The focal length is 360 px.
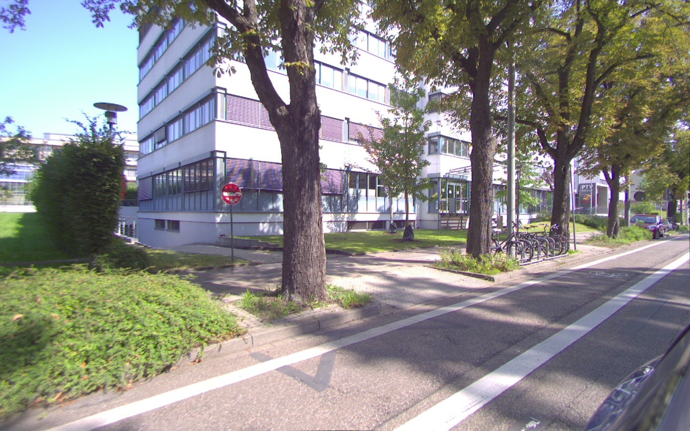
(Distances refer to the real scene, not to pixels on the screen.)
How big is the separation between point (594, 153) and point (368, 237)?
12.0m

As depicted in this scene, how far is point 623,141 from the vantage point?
16.9 m

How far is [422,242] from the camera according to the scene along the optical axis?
15378mm

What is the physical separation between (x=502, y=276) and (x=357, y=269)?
3.51 metres

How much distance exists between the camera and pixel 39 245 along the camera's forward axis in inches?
481

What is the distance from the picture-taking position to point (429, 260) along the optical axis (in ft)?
35.5

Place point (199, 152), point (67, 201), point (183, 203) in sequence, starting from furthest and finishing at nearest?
point (183, 203), point (199, 152), point (67, 201)

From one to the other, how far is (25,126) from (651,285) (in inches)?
588

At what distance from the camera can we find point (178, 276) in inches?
313

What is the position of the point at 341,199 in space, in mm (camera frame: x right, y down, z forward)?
(85, -747, 22547)

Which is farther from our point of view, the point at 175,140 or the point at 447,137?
the point at 447,137

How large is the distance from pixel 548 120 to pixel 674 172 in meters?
24.1

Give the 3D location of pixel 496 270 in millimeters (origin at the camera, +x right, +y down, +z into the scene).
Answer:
(3861, 1410, 8807)

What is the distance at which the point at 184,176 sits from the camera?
69.2 ft

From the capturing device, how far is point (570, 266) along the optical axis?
10200 mm

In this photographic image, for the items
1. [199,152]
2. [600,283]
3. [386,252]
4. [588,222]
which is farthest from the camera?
[588,222]

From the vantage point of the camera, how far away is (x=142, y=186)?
2879 cm

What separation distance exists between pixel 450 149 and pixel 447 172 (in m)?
4.49

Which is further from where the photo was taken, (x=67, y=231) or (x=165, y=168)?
(x=165, y=168)

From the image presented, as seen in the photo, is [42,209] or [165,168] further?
[165,168]

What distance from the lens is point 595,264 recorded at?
33.7 ft

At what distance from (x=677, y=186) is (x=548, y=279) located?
119 feet

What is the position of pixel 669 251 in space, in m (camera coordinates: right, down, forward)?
(12.43, 1.47, 13.47)
